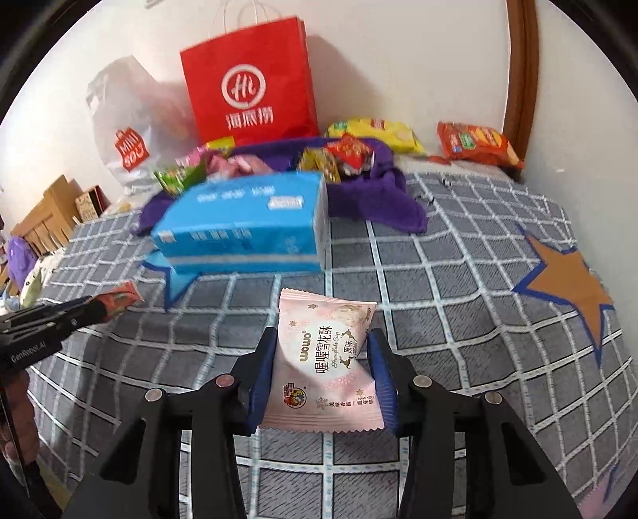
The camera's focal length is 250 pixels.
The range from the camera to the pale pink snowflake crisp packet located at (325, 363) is 10.1 centimeters.
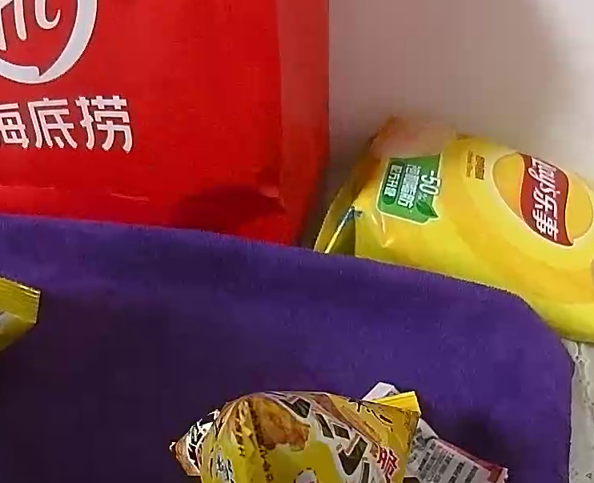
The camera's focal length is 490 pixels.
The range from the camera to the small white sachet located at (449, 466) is 15.1 centimeters.
